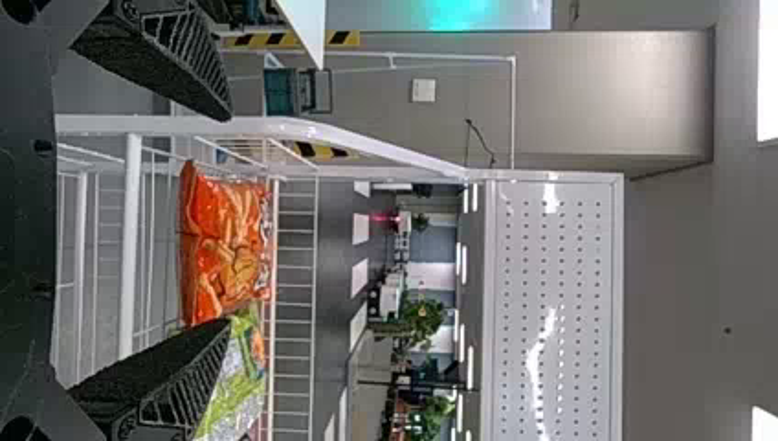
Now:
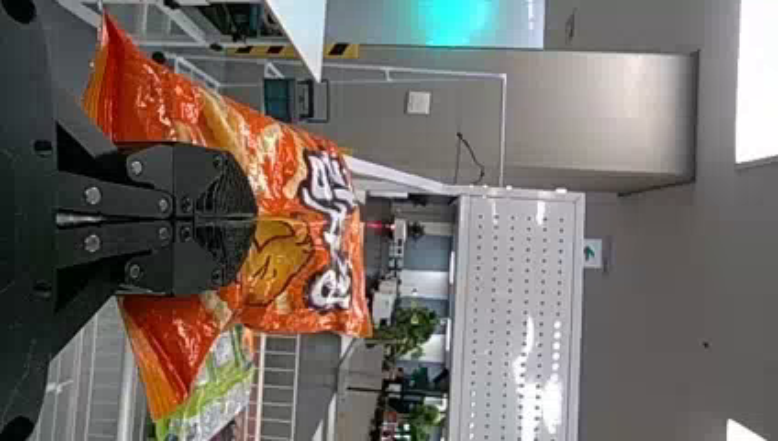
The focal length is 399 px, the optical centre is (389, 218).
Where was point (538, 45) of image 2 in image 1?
[546, 25]
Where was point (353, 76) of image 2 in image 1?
[355, 64]
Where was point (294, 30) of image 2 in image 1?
[294, 13]
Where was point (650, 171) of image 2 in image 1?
[665, 153]
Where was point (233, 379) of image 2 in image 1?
[244, 391]
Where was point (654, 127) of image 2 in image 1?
[668, 107]
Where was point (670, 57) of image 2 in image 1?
[684, 34]
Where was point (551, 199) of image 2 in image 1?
[586, 181]
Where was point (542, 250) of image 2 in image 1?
[577, 238]
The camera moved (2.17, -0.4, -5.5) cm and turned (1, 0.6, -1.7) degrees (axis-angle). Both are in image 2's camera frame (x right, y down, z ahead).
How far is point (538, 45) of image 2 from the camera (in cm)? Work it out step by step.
Match in image 1: (546, 25)
Lens distortion: small
Without the rotation = (546, 25) rotated by (-1, -0.6, 1.7) degrees = (545, 39)
Parallax in x = 545 − 538 = 7 px, too small to triangulate
Estimated depth ≈ 235.6 cm
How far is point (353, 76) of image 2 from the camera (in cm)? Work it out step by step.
Match in image 1: (355, 64)
Lens distortion: small
Without the rotation = (355, 64) rotated by (-1, -0.6, 1.7) degrees = (355, 71)
Parallax in y = 71 − 76 = -5 px, too small to triangulate
Estimated depth ≈ 232.5 cm
